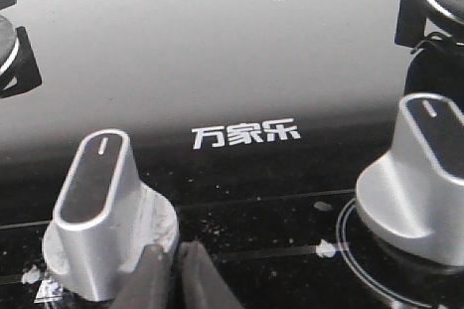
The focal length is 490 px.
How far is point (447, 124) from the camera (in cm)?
14.6
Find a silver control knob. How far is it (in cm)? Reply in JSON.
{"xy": [108, 215], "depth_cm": 13.0}
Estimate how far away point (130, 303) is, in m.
0.076
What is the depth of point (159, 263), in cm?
9.2
